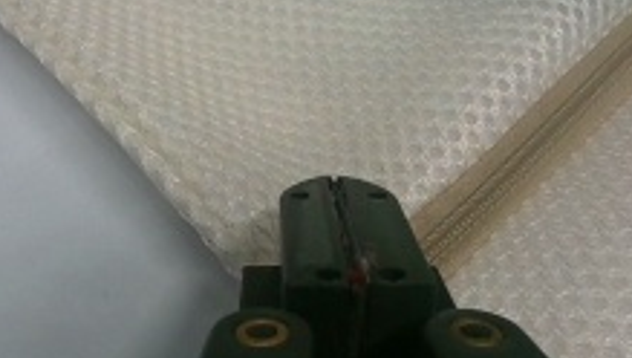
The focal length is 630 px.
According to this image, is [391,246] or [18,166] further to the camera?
[18,166]

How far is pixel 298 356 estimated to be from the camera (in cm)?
6.6

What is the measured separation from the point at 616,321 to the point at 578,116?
0.049 m

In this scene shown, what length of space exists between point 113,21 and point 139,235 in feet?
0.177

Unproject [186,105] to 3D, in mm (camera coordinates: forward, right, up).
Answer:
(130, -27, 15)

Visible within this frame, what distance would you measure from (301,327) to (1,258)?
0.067 metres

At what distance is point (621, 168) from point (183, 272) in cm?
8.7

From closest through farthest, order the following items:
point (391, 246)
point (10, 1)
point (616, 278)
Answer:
1. point (391, 246)
2. point (616, 278)
3. point (10, 1)

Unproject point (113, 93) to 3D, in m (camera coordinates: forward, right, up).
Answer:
(0.128, -0.042, 0.018)

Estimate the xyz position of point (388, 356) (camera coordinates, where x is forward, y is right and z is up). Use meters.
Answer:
(0.077, 0.009, -0.022)

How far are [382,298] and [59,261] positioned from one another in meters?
0.064

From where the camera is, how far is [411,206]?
0.110m

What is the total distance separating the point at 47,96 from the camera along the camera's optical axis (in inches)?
5.07

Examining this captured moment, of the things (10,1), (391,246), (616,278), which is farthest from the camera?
(10,1)

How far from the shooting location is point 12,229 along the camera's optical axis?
0.367 ft

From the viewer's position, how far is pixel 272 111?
0.400 feet

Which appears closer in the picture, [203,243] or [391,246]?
[391,246]

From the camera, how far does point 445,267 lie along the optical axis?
0.343 ft

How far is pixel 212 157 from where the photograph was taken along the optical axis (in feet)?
0.376

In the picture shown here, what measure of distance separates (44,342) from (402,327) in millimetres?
62

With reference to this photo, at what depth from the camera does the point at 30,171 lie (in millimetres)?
119

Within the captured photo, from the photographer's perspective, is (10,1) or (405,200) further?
(10,1)

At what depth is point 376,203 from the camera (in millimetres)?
92
